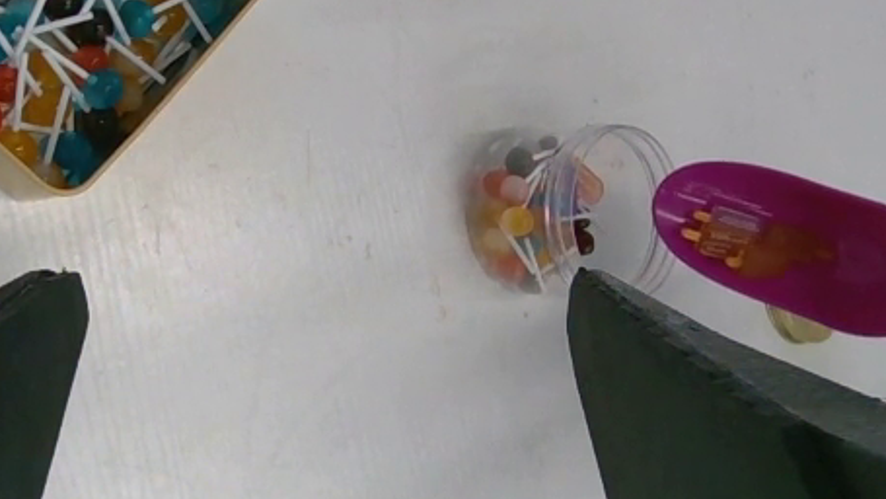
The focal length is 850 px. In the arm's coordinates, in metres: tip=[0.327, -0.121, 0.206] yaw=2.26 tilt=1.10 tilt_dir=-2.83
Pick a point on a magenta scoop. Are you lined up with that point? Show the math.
Magenta scoop: pixel (807, 246)
Spot straight below the gripper: (21, 275)
Gap right in the image: about 0.304 m
Gap up in the image: about 0.013 m
Image right, in the arm's axes = (cos(yaw), sin(yaw)) = (cos(2.26), sin(2.26)) = (-0.636, 0.772)
Image up, in the arm's axes = (-sin(yaw), cos(yaw)) = (-0.772, -0.636)
Move = gap right * image right + gap up * image up = 0.304 * (-0.636, 0.772) + 0.013 * (-0.772, -0.636) = (-0.203, 0.226) m
New position = tip + move = (0.327, -0.121) + (-0.203, 0.226) = (0.124, 0.105) m
Distance to move = sqrt((-0.203)^2 + 0.226^2) = 0.304 m
Lined up (within 0.02 m)? 0.304 >= 0.02, so no
